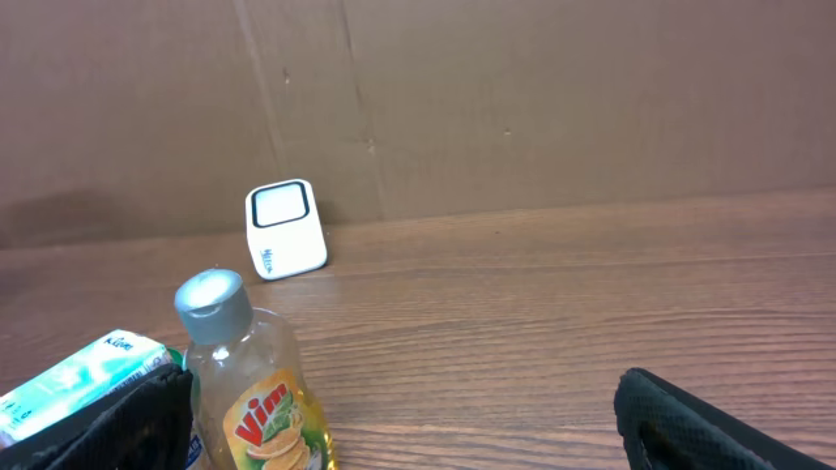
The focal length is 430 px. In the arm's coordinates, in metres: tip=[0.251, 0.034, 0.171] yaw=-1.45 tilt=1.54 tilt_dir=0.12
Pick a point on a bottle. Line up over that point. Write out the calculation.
Bottle: at (259, 418)
Where the gripper would land: below the picture
Offset right in the picture ~ -0.093 m
Offset up in the picture ~ 0.079 m
Picture right, in the arm's axes = (cos(yaw), sin(yaw)) = (cos(-1.45), sin(-1.45)) = (0.121, -0.993)
Picture up, in the arm's axes = (-sin(yaw), cos(yaw)) = (0.993, 0.121)
Move = offset right * picture right + offset up * picture up = -0.093 * (0.121, -0.993) + 0.079 * (0.993, 0.121) = (0.067, 0.102) m
New position = tip + move = (0.251, 0.034) + (0.067, 0.102) = (0.318, 0.136) m
Distance to move = sqrt(0.067**2 + 0.102**2) = 0.122 m
Lined up before the move (within 0.02 m)? 0.122 >= 0.02, so no
